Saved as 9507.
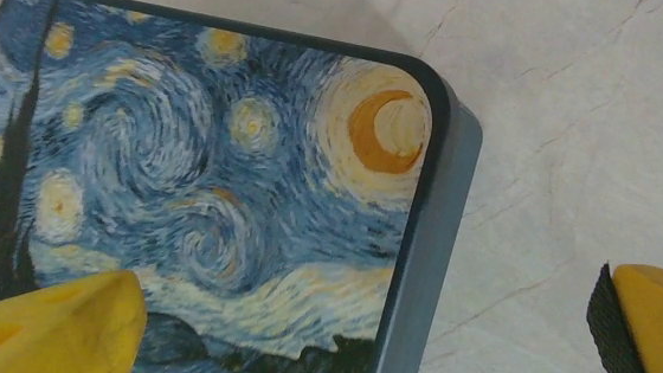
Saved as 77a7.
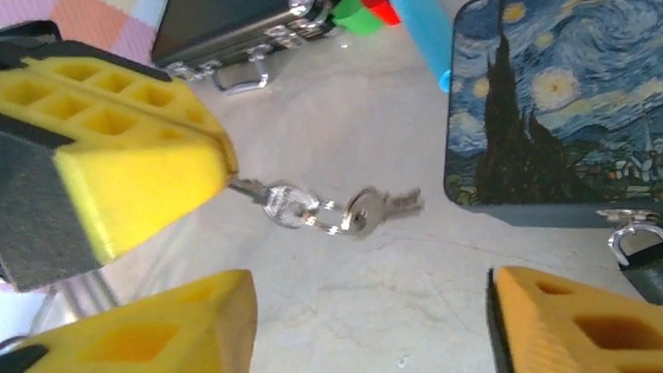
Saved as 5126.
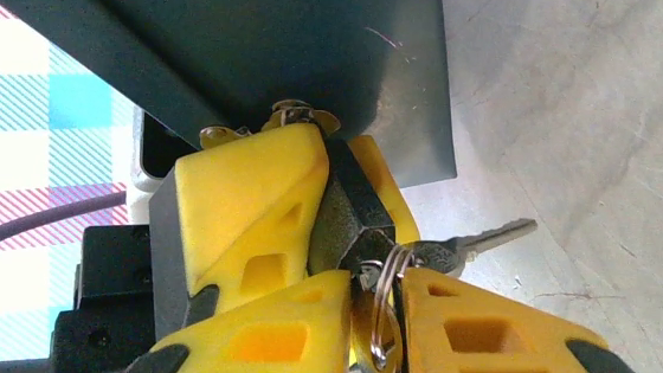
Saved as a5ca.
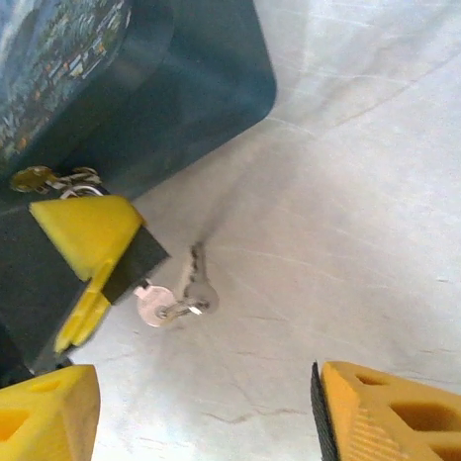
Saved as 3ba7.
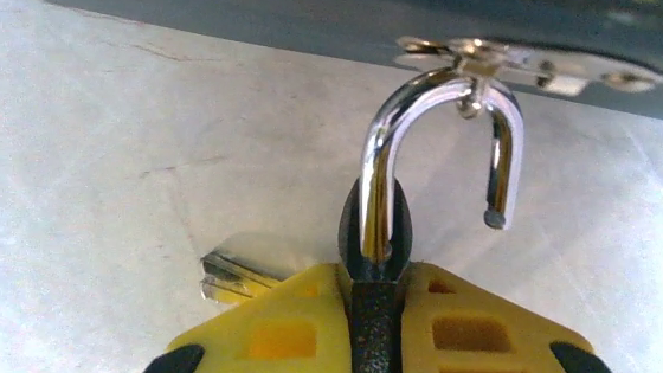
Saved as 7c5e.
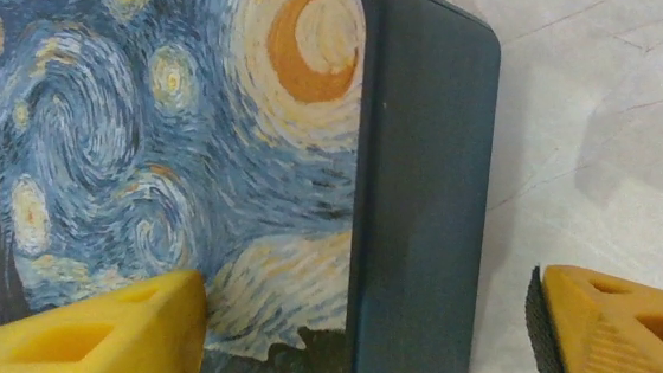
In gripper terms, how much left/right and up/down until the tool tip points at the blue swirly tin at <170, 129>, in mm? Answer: left by 44 millimetres; up by 25 millimetres
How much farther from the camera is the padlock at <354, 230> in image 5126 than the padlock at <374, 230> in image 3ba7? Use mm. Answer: 20 millimetres
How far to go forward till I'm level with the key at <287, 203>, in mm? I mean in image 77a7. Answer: 44 millimetres
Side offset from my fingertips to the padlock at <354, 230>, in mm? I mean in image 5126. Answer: left by 4 millimetres
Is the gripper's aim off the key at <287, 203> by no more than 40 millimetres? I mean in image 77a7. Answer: yes
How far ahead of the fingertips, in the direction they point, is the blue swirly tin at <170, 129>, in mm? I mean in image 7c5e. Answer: 22 millimetres
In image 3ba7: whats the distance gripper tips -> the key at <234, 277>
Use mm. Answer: 32 millimetres
